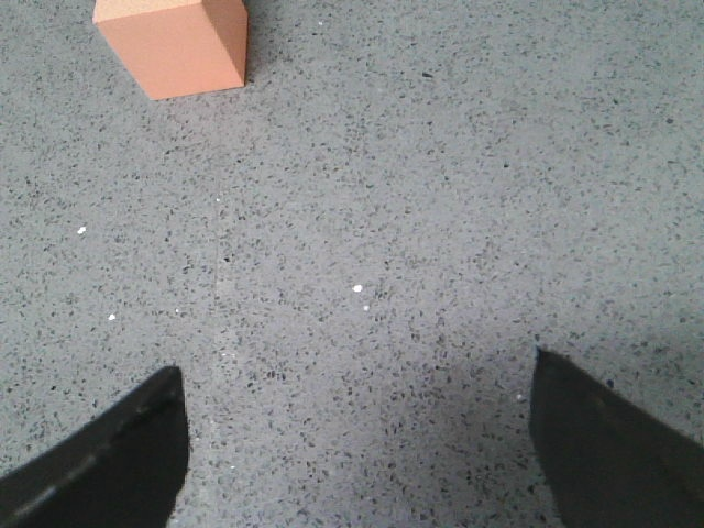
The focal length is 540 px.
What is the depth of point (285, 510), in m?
0.227
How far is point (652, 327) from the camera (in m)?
0.235
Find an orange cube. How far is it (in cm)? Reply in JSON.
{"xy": [182, 46], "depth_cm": 30.0}
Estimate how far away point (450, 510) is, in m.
0.218
